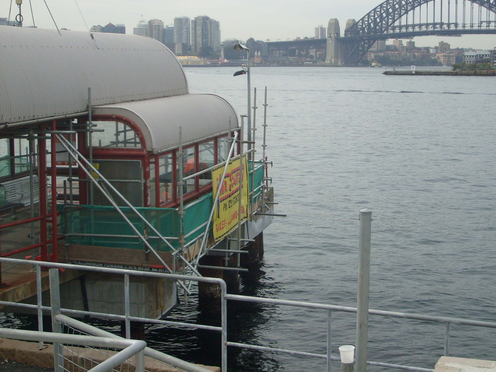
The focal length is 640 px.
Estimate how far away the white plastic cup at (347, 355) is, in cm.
706.2
